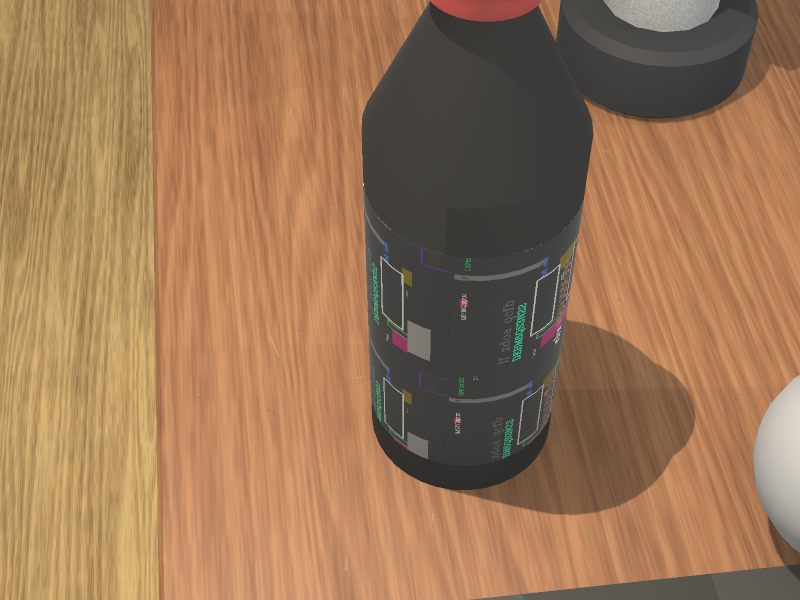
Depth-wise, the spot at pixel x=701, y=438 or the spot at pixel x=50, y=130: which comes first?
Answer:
the spot at pixel x=701, y=438
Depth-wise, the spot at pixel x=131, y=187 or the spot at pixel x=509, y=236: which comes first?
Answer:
the spot at pixel x=509, y=236
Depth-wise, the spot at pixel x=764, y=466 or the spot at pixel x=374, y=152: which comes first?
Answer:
the spot at pixel x=374, y=152
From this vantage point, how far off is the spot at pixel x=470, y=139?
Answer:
30.6 centimetres
